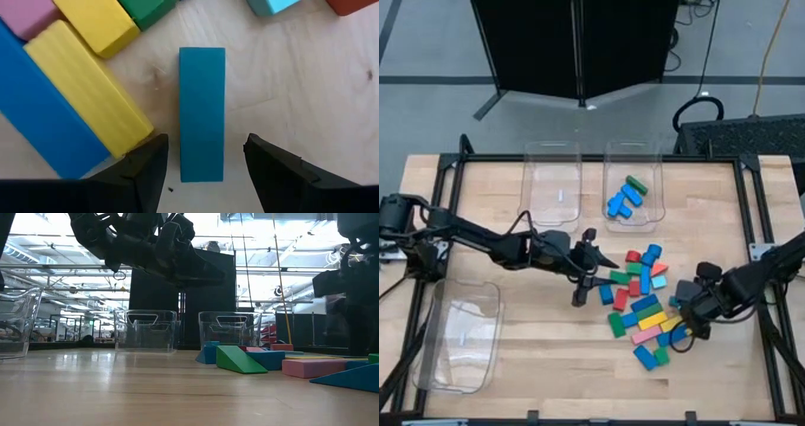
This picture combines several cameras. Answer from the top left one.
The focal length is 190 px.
The long yellow block at x=88, y=94 is positioned to the gripper's left.
